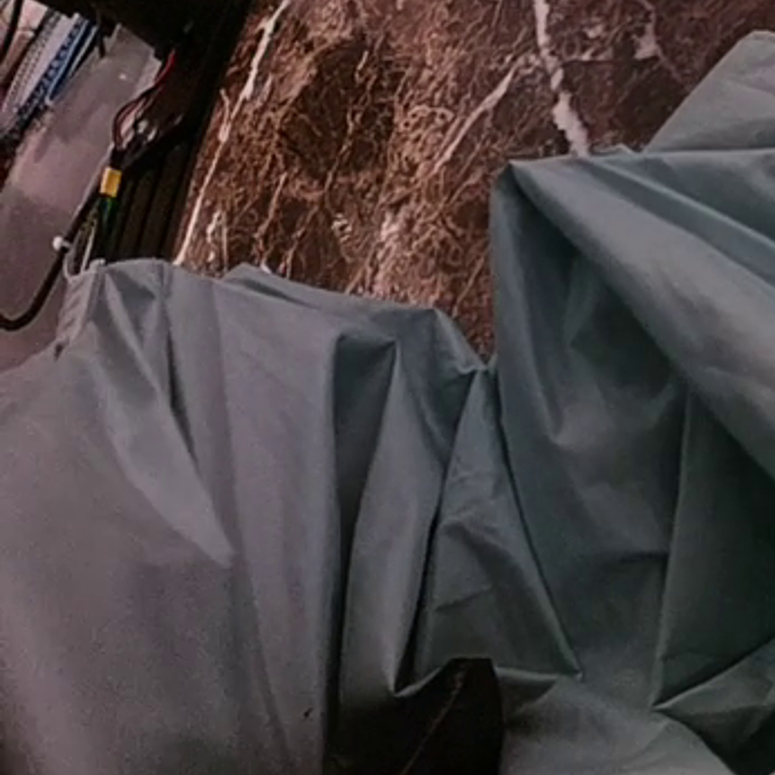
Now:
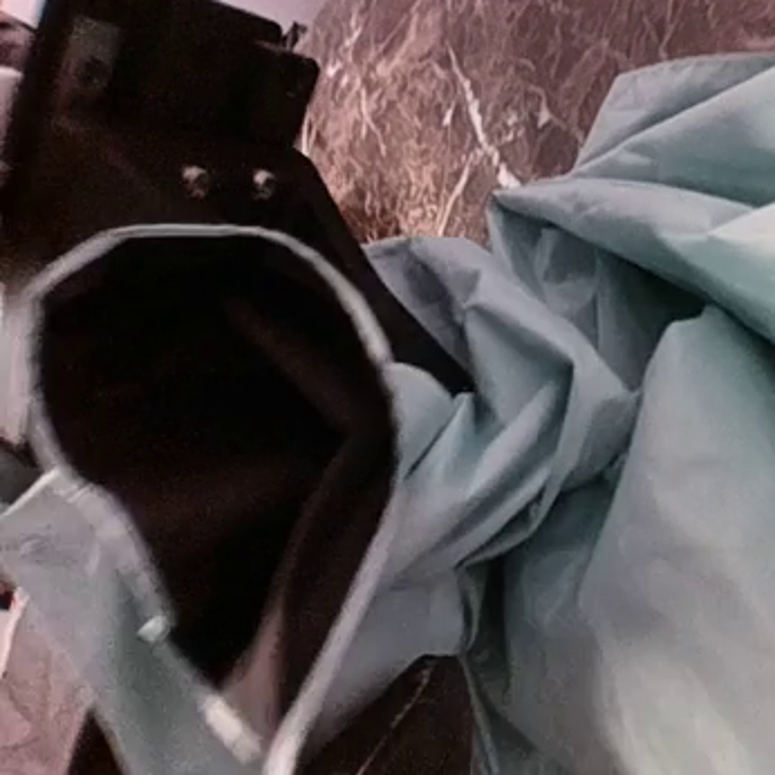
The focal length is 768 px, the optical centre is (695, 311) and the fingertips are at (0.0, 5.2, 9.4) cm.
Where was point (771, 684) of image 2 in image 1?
out of view
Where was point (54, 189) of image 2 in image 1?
out of view
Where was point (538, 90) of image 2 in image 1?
[646, 4]
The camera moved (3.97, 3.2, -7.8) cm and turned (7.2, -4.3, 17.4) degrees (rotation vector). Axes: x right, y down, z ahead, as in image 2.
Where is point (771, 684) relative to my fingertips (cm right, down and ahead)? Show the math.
In image 1: out of view, so can't triangulate
Depth by eye ≈ 8.4 cm
Right of the camera ≈ 0.9 cm
Down from the camera ≈ 4.5 cm
Offset = (right, down, depth) - fingertips = (0.9, 4.5, 8.4) - (0.0, 5.2, 9.4) = (0.9, -0.7, -1.0) cm
Between the fingers? maybe
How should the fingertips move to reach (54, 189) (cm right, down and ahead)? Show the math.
In image 1: out of view, so can't triangulate
Depth by eye ≈ 10.0 cm
Right of the camera ≈ -11.1 cm
Down from the camera ≈ -2.1 cm
Offset = (right, down, depth) - fingertips = (-11.1, -2.1, 10.0) - (0.0, 5.2, 9.4) = (-11.1, -7.3, 0.6) cm
Between the fingers? no
